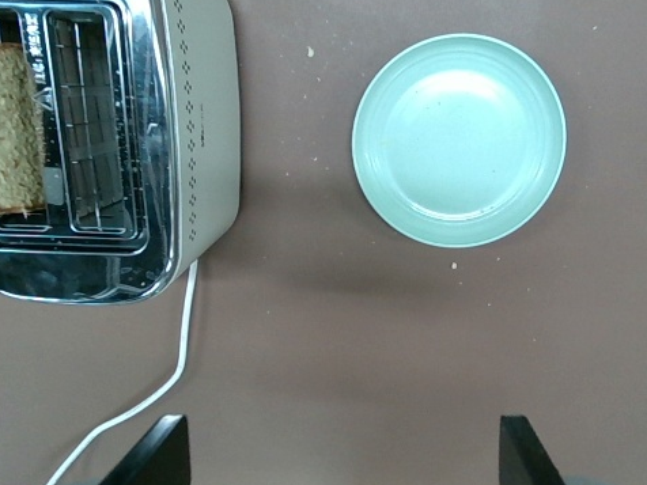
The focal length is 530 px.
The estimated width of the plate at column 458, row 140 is 0.198 metres.
